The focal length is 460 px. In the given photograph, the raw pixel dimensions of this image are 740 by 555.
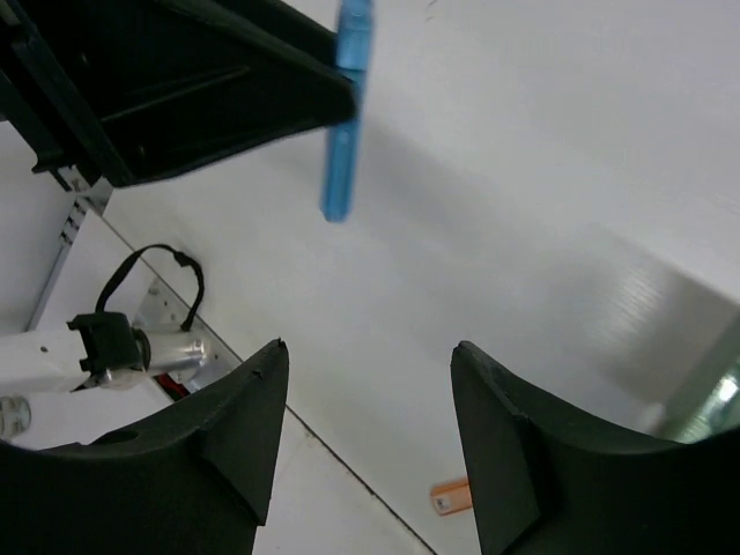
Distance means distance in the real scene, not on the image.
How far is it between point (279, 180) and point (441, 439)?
36.2 cm

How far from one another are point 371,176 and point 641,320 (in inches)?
12.13

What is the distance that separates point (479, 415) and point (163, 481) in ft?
0.246

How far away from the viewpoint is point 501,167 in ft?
1.488

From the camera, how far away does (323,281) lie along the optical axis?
54.2 centimetres

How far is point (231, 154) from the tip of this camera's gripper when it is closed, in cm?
8.2

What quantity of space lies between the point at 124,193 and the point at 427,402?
22.23 inches

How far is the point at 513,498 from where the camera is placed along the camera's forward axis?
0.086 metres

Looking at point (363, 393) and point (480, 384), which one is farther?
point (363, 393)

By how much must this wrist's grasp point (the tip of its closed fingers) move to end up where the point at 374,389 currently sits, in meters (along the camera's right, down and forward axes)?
(-0.002, 0.097, 0.361)

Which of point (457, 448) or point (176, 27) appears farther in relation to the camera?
point (457, 448)

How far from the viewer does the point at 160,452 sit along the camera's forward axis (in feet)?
0.201

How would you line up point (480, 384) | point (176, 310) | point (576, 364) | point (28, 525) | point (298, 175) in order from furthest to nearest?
point (176, 310) > point (298, 175) > point (576, 364) > point (480, 384) > point (28, 525)

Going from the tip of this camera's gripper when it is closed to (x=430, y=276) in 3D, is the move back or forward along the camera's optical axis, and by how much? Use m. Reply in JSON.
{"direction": "forward", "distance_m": 0.335}

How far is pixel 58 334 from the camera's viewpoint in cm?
46.5

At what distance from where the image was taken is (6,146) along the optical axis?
64.2 cm

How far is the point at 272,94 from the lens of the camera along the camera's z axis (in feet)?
0.473

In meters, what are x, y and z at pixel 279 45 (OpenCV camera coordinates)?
(-0.031, -0.073, 0.140)

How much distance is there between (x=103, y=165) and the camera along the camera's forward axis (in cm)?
14.6

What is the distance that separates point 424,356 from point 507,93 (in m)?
0.282

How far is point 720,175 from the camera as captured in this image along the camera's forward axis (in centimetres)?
37.5

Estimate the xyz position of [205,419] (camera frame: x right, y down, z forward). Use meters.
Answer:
(-0.032, 0.025, 0.083)

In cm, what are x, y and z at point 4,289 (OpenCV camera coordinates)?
(-64.7, 1.1, 77.8)

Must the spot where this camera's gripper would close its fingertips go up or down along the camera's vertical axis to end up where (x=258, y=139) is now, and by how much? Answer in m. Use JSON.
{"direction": "up", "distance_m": 0.071}

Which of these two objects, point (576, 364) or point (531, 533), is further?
point (576, 364)

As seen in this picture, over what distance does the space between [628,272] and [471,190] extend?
0.167 m

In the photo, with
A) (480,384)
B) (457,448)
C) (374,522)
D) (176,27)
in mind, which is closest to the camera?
(480,384)
